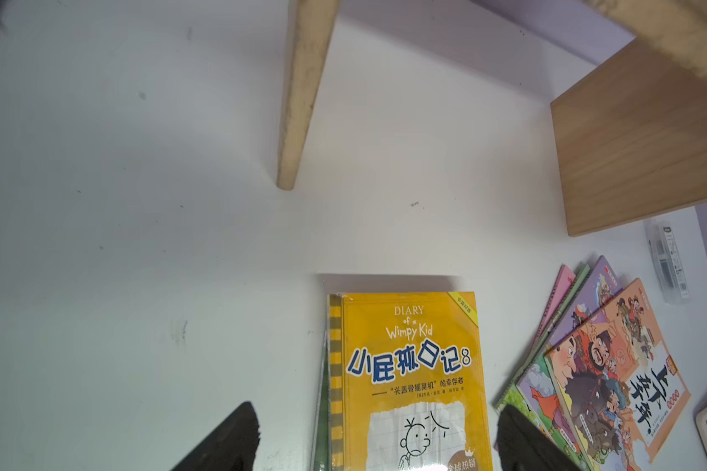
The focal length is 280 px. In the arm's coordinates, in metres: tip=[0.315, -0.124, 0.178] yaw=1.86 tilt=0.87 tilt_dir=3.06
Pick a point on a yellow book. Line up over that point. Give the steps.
Yellow book: at (409, 390)
Where the gripper would land: (303, 381)
Error right in the image ≈ 0.080 m
Error up in the image ≈ -0.007 m
Image right, in the arm's axes = (cos(yaw), sin(yaw)) = (cos(1.86), sin(1.86)) = (-0.285, 0.958)
Image up, in the arm's axes = (-sin(yaw), cos(yaw)) = (-0.958, -0.285)
Move = error right × image right + error up × image up = 0.080 × (-0.285, 0.958) + (-0.007) × (-0.958, -0.285) = (-0.016, 0.079) m
Target = tip + move = (0.315, -0.124) + (-0.016, 0.079) = (0.299, -0.045) m
Length of the move = √((-0.016)² + 0.079²) = 0.081 m
Lined up before moving (within 0.02 m)? 0.081 ≥ 0.02, so no
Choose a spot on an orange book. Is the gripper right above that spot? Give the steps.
Orange book: at (617, 371)
Where the gripper would land: (303, 381)
Error right in the image ≈ 0.396 m
Error up in the image ≈ -0.002 m
Image right, in the arm's axes = (cos(yaw), sin(yaw)) = (cos(1.86), sin(1.86)) = (-0.285, 0.958)
Image up, in the arm's axes = (-sin(yaw), cos(yaw)) = (-0.958, -0.285)
Move = error right × image right + error up × image up = 0.396 × (-0.285, 0.958) + (-0.002) × (-0.958, -0.285) = (-0.111, 0.380) m
Target = tip + move = (0.315, -0.124) + (-0.111, 0.380) = (0.204, 0.256) m
Length of the move = √((-0.111)² + 0.380²) = 0.396 m
Lined up (within 0.02 m)? 0.396 ≥ 0.02, so no
